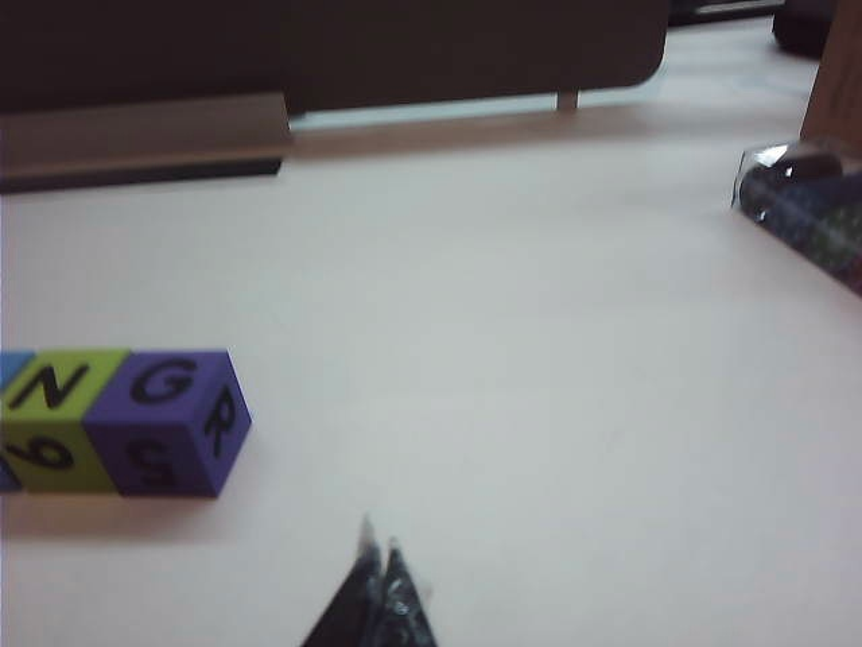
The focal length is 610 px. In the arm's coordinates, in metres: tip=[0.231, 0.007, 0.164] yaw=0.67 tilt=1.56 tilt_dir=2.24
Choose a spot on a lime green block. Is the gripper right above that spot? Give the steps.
Lime green block: pixel (49, 452)
Going straight down, the gripper lands: below the picture
Offset right in the picture: about -0.186 m
Offset up in the picture: about 0.146 m
Picture right, in the arm's axes = (cos(yaw), sin(yaw)) = (cos(0.67), sin(0.67)) = (0.784, 0.621)
Picture up, in the arm's axes = (-sin(yaw), cos(yaw)) = (-0.621, 0.784)
Move = offset right * picture right + offset up * picture up = -0.186 * (0.784, 0.621) + 0.146 * (-0.621, 0.784) = (-0.236, -0.001) m
Goal = tip + move = (0.231, 0.007) + (-0.236, -0.001) = (-0.005, 0.006) m
Distance to move = sqrt((-0.236)^2 + (-0.001)^2) = 0.236 m
Lined up (within 0.02 m)? 0.236 >= 0.02, so no
